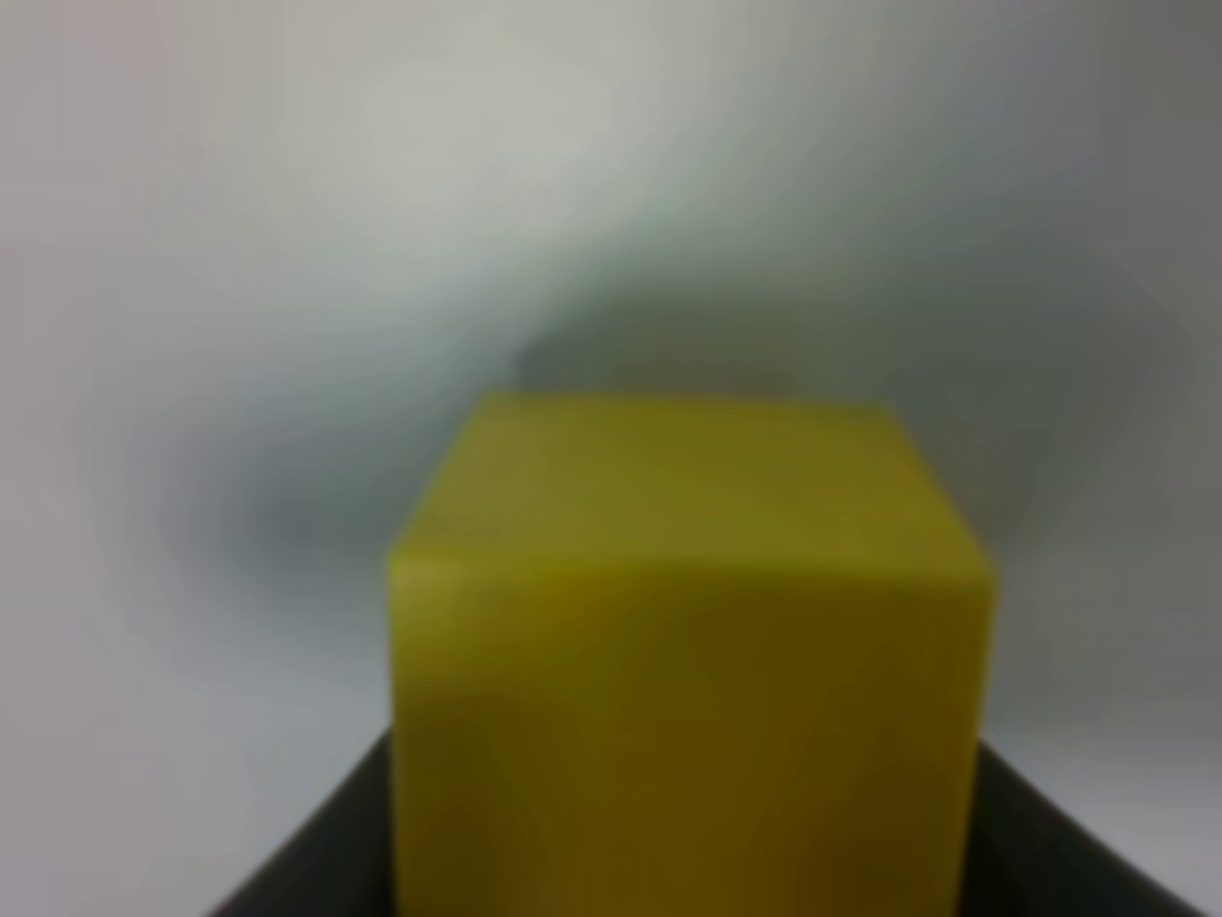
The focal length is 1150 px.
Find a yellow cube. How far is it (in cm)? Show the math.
Position in the image: (690, 621)
Opposite edges: (394, 656), (984, 656)
Span in the image = 984 - 394 = 590 px
Real span ~ 4.1 cm
Depth = focal length * real span / span in the image = 1150 * 4.1 / 590 = 8.0 cm
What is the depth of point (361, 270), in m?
0.116
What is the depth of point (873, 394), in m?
0.116
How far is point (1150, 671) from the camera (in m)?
0.123
